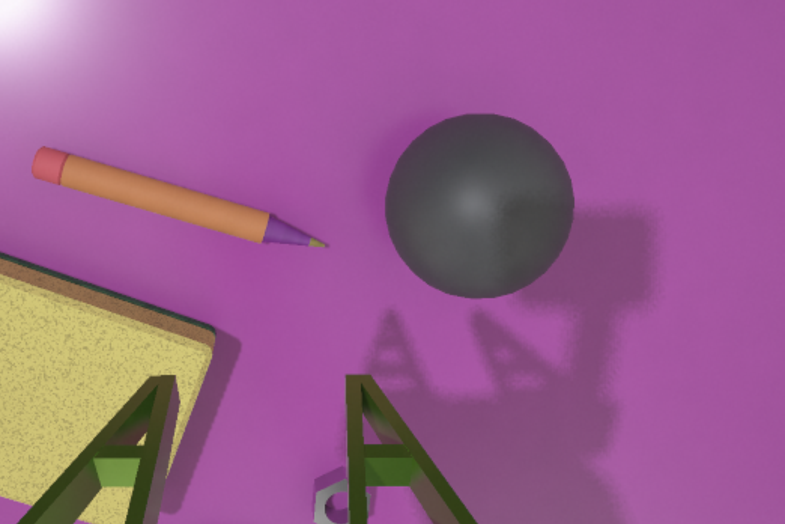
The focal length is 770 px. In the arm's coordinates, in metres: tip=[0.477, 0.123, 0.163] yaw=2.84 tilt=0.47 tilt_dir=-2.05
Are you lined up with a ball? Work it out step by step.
Ball: at (478, 205)
Where the gripper would land: (259, 232)
Gap right in the picture ≈ 0.059 m
Gap up in the picture ≈ 0.013 m
Picture right, in the arm's axes = (cos(yaw), sin(yaw)) = (cos(2.84), sin(2.84)) = (-0.955, 0.297)
Picture up, in the arm's axes = (-sin(yaw), cos(yaw)) = (-0.297, -0.955)
Move = gap right × picture right + gap up × picture up = 0.059 × (-0.955, 0.297) + 0.013 × (-0.297, -0.955) = (-0.060, 0.005) m
New position = tip + move = (0.477, 0.123) + (-0.060, 0.005) = (0.417, 0.128) m
Length of the move = √((-0.060)² + 0.005²) = 0.060 m
Lined up (within 0.02 m)? 0.060 ≥ 0.02, so no
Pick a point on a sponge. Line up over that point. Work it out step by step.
Sponge: at (0, 365)
Where the gripper would land: (259, 232)
Gap right in the picture ≈ -0.081 m
Gap up in the picture ≈ -0.037 m
Picture right, in the arm's axes = (cos(yaw), sin(yaw)) = (cos(2.84), sin(2.84)) = (-0.955, 0.297)
Picture up, in the arm's axes = (-sin(yaw), cos(yaw)) = (-0.297, -0.955)
Move = gap right × picture right + gap up × picture up = -0.081 × (-0.955, 0.297) + (-0.037) × (-0.297, -0.955) = (0.088, 0.011) m
New position = tip + move = (0.477, 0.123) + (0.088, 0.011) = (0.565, 0.134) m
Length of the move = √(0.088² + 0.011²) = 0.089 m
Lined up to begin with (within 0.02 m)? 0.089 ≥ 0.02, so no
